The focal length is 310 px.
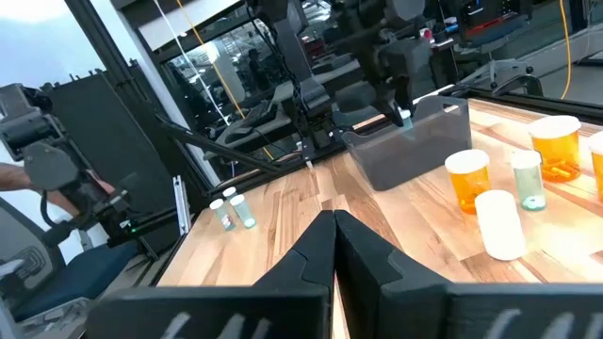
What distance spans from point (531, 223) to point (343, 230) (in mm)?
316

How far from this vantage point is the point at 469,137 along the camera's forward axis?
479 mm

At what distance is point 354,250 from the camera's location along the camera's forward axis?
7.4 cm

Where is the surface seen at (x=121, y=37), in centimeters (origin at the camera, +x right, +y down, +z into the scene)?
(-197.7, -139.0, 317.7)

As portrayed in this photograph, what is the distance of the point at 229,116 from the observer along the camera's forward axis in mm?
3596

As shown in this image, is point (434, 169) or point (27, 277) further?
point (27, 277)

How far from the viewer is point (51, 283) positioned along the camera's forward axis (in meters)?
1.68

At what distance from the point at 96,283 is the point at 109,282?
78mm

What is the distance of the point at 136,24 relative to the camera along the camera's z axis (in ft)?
10.83

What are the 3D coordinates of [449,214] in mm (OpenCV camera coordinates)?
(175, 56, 376)

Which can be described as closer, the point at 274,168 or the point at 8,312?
the point at 274,168

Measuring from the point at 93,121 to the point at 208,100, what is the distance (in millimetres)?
1219

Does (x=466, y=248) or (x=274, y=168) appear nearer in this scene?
(x=466, y=248)

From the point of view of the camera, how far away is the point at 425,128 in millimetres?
461

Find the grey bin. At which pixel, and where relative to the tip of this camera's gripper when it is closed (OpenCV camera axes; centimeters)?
(405,146), offset (13.7, -5.3, 35.7)

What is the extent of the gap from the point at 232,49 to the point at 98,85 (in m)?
1.36

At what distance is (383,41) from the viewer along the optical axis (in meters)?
0.47

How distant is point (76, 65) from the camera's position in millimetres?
2910
